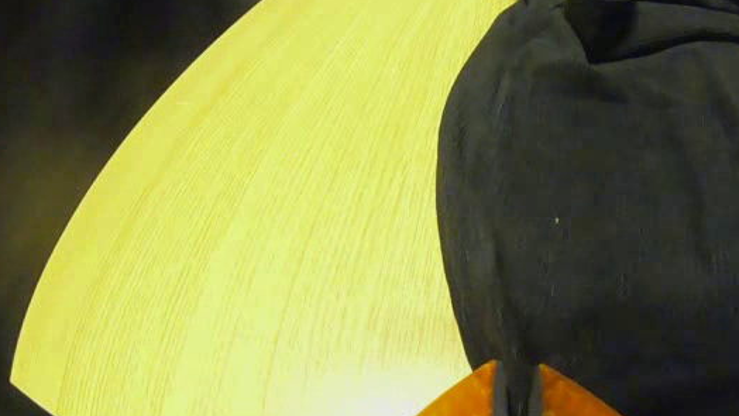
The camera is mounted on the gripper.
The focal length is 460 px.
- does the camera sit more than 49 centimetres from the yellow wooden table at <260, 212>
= No.
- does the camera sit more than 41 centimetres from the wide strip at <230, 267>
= No.
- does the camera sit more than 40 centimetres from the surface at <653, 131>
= No.
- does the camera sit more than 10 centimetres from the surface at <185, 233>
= Yes.
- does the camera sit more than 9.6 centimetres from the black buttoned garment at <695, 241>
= Yes.
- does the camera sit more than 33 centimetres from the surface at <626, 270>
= No.
